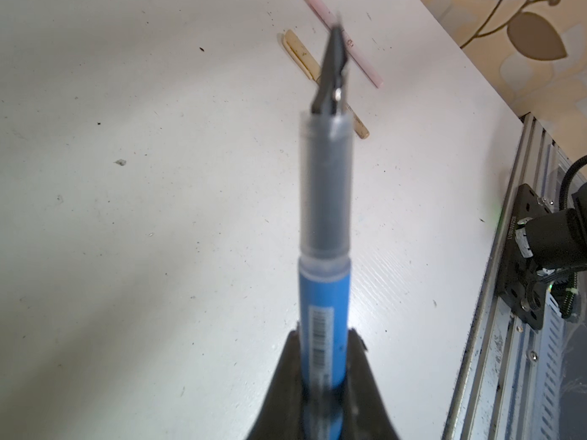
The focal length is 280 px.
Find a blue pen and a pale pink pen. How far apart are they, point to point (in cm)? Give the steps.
Blue pen: at (325, 240), depth: about 5.8 cm
Pale pink pen: at (323, 12), depth: about 36.1 cm
Offset across the image: about 21.7 cm
Depth offset = 36.1 - 5.8 = 30.3 cm
Straight-line distance = sqrt(offset across the image^2 + depth offset^2) = sqrt(21.7^2 + 30.3^2) = 37.3 cm
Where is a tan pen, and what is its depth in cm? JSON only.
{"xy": [297, 52], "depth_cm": 30.7}
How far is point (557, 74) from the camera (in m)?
0.52
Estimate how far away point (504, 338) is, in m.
0.30
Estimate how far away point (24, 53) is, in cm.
19.1
